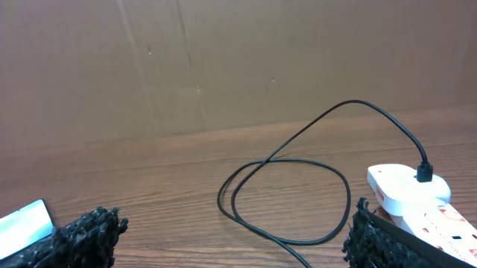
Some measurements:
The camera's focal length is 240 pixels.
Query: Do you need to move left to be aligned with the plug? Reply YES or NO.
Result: NO
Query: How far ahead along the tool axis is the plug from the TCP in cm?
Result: About 15.5 centimeters
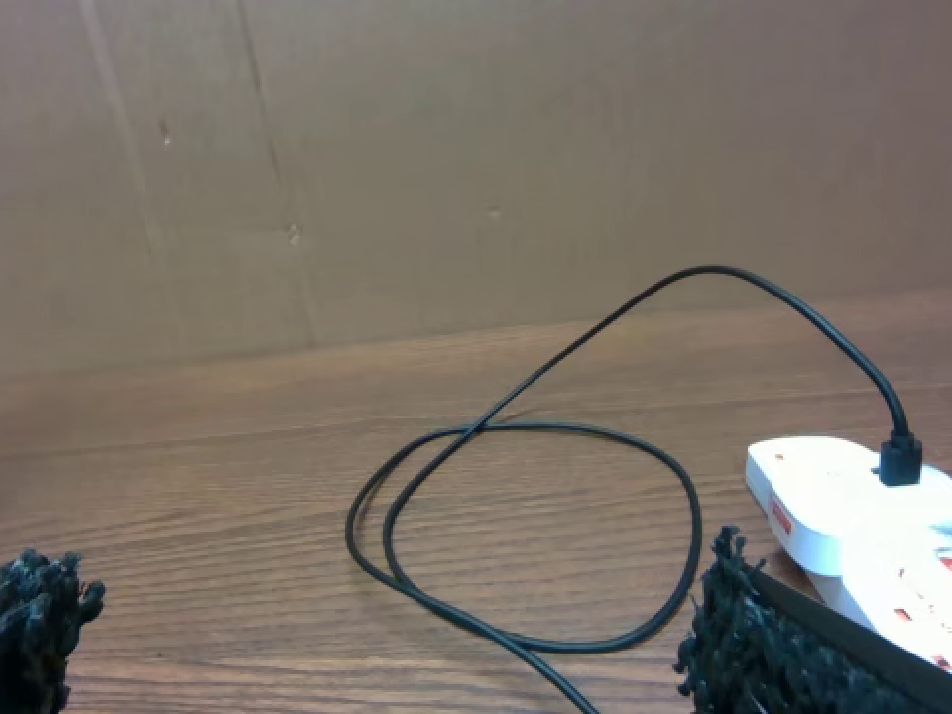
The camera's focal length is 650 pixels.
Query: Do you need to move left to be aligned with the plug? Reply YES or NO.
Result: NO
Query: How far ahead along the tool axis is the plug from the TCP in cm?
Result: About 15.4 centimeters
